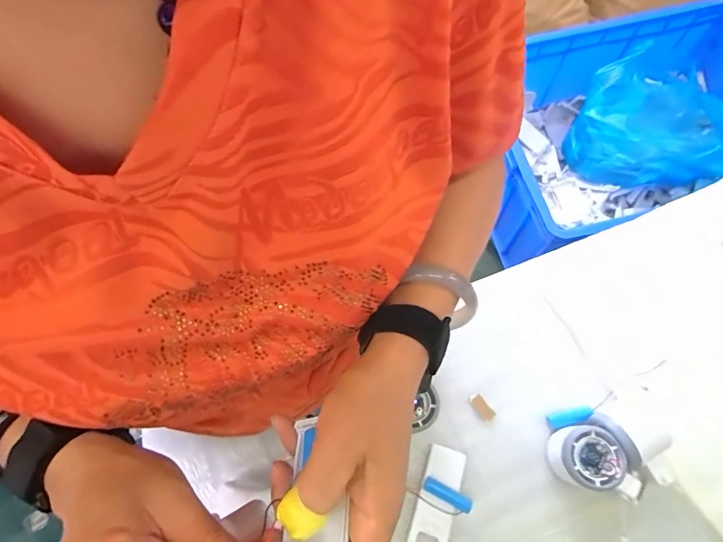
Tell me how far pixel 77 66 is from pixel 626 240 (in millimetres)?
627

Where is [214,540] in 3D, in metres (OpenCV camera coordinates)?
(-0.072, 0.133, 0.202)

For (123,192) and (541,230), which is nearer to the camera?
(123,192)

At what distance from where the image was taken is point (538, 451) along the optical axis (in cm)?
44.8

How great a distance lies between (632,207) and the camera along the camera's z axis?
787 millimetres

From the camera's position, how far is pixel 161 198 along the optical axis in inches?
6.29

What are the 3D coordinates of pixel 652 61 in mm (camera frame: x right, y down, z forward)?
(530, -381, 745)

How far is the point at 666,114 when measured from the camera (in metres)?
0.717

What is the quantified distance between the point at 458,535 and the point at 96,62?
0.482 m

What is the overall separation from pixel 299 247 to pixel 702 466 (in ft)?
1.666

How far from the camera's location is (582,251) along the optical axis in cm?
56.8

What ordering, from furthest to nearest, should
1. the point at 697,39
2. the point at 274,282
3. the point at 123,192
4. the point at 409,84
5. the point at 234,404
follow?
the point at 697,39 → the point at 234,404 → the point at 274,282 → the point at 409,84 → the point at 123,192

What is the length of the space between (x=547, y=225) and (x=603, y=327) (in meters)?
0.207

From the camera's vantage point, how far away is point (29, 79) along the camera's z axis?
0.131 m

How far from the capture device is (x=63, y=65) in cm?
13.2

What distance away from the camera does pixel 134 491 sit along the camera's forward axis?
205 millimetres

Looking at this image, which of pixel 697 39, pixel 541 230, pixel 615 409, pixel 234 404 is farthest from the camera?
pixel 697 39

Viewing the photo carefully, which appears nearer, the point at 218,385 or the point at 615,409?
the point at 218,385

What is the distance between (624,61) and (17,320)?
35.64 inches

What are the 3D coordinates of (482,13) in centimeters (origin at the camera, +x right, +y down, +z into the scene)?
(5.4, -11.5, 18.3)

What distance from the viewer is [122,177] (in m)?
0.143
